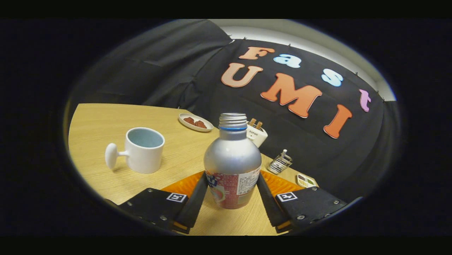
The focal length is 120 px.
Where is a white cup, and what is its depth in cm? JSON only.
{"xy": [144, 150], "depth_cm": 13.6}
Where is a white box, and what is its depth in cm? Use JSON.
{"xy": [256, 134], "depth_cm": 47.4}
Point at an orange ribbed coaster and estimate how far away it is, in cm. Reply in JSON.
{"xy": [282, 184], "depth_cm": 10.0}
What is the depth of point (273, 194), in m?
0.084
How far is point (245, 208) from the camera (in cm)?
19.7
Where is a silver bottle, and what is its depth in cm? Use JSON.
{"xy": [232, 159], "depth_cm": 10.0}
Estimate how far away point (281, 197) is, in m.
0.071
